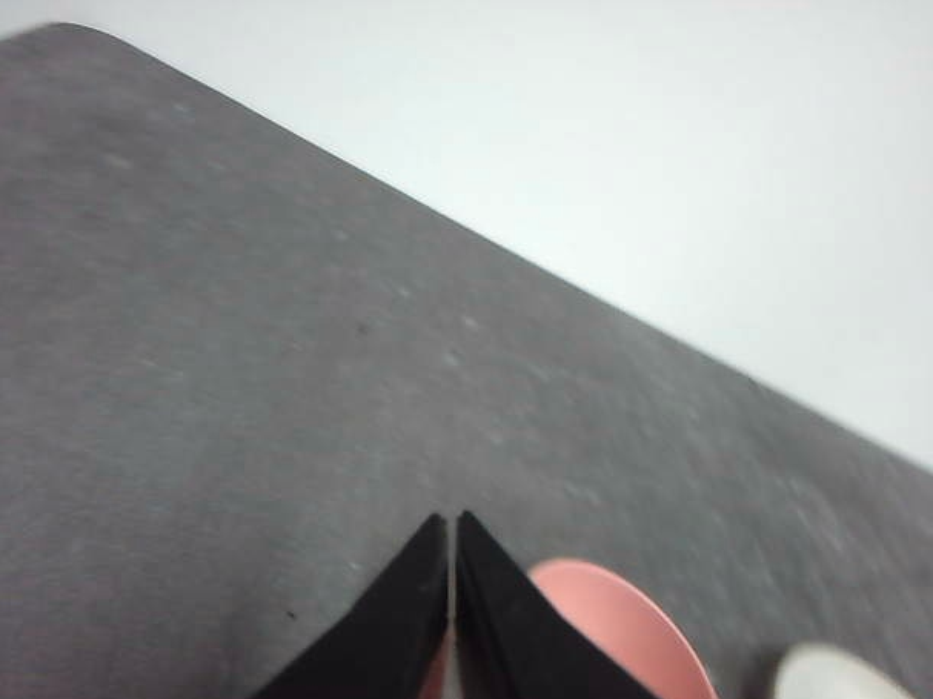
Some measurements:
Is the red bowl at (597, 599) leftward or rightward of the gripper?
right

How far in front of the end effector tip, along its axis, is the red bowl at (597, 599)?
197 millimeters

